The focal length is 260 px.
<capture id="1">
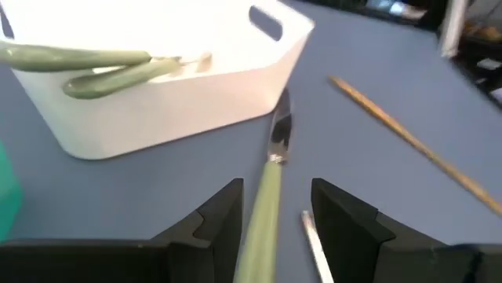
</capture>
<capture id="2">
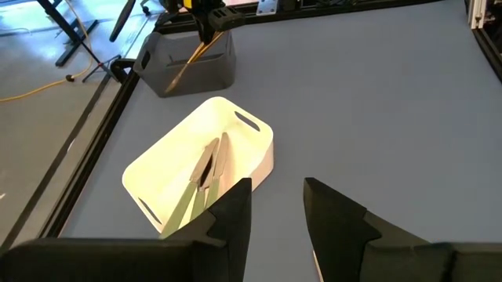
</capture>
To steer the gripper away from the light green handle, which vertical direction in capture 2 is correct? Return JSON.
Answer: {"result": "up"}
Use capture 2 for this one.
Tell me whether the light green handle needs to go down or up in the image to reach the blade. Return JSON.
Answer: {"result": "up"}
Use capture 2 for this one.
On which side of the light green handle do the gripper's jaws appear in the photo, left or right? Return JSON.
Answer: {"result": "right"}
